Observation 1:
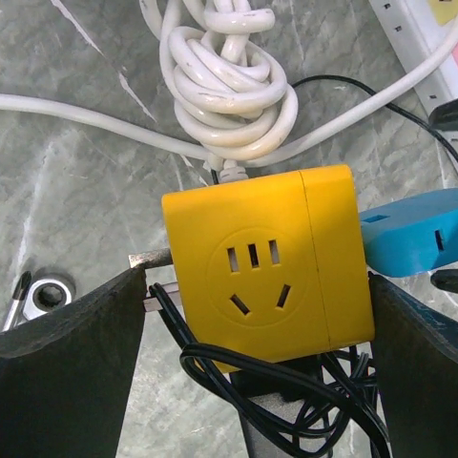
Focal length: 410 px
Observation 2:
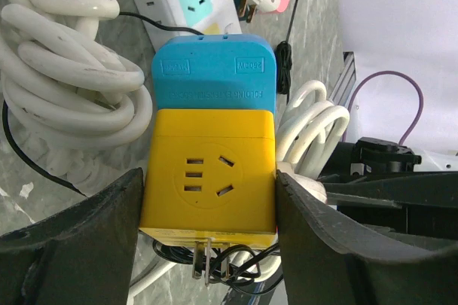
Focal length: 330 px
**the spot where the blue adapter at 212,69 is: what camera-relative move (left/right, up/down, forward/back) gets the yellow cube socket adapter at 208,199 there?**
0.1 cm to the right, 5.5 cm up and 1.5 cm forward

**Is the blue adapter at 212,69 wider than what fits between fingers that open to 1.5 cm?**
yes

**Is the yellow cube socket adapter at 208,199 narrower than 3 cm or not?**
no

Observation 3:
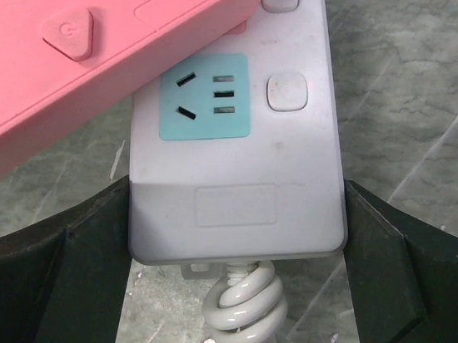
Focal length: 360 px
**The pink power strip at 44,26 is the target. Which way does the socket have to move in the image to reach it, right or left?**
left

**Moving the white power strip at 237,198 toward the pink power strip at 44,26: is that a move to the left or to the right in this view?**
left

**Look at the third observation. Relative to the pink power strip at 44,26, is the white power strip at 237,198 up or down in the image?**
down

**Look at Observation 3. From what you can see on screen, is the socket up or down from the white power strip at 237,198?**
up

